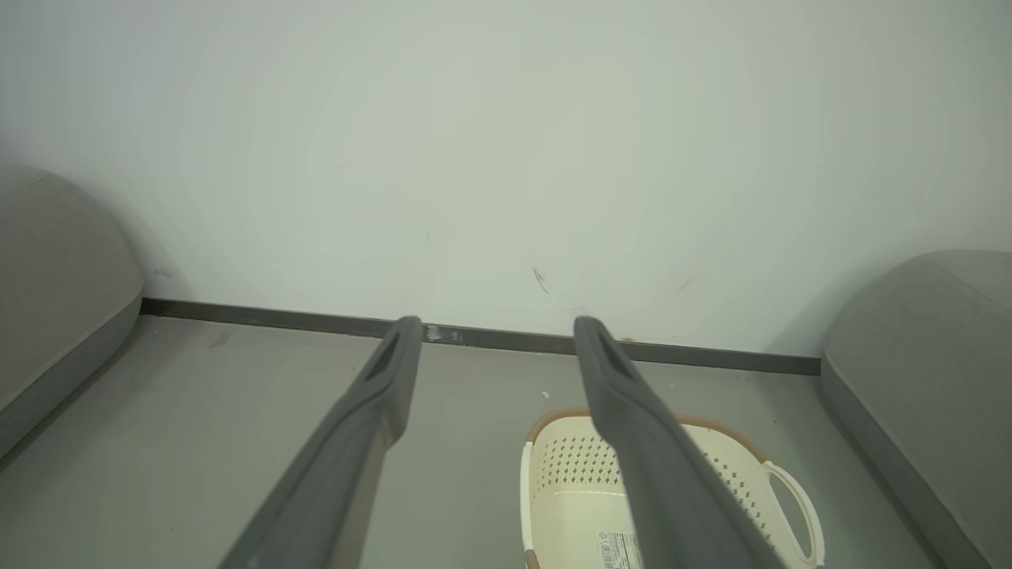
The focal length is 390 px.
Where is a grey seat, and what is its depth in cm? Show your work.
Location: (919, 341)
Edge pixels: (917, 257), (917, 523)
Size in the image = 523 - 257 = 266 px
Physical size ≈ 36.5 cm
Depth = focal length × physical size / size in the image = 390 × 36.5 / 266 = 53.5 cm
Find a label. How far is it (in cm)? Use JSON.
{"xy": [617, 544], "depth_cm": 48.5}
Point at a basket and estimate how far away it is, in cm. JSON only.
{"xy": [578, 530], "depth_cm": 49.6}
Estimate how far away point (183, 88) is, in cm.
54.2
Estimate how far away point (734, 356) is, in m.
0.75
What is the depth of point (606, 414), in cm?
8.0
